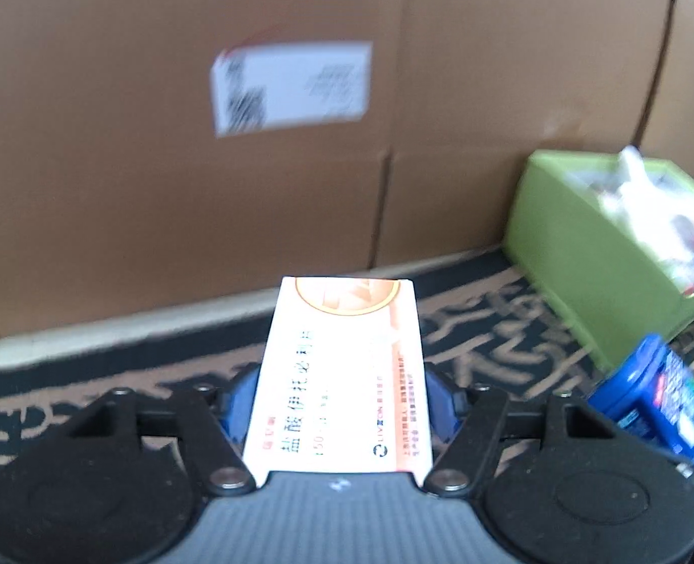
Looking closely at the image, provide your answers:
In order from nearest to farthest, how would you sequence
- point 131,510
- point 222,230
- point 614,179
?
point 131,510
point 222,230
point 614,179

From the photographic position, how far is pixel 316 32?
0.550 feet

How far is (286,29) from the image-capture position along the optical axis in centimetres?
16.1

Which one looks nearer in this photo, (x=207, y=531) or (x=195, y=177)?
(x=207, y=531)

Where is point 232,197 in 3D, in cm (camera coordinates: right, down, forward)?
(-7.0, -5.2, 21.8)

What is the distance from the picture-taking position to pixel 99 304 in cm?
22.7

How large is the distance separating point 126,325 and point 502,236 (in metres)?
0.323

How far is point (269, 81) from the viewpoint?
0.584 feet

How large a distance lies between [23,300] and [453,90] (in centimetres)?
33.6

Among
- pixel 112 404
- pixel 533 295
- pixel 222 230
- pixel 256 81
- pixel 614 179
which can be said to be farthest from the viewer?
pixel 614 179

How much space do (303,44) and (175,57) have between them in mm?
68

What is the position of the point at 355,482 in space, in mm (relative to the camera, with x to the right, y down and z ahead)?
(2, 37, 62)

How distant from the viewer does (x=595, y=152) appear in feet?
1.029

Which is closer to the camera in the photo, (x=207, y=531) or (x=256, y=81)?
(x=207, y=531)

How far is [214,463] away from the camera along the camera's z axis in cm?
6.4

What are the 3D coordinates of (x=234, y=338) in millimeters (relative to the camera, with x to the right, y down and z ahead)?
(-64, 32, 207)

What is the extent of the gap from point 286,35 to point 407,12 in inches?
2.82

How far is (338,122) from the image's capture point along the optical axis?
21.0cm

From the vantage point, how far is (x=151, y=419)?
0.265 feet

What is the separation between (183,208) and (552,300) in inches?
10.31

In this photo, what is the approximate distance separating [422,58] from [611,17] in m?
0.209

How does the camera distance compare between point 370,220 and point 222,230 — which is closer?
point 222,230

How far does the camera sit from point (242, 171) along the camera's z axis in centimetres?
20.9
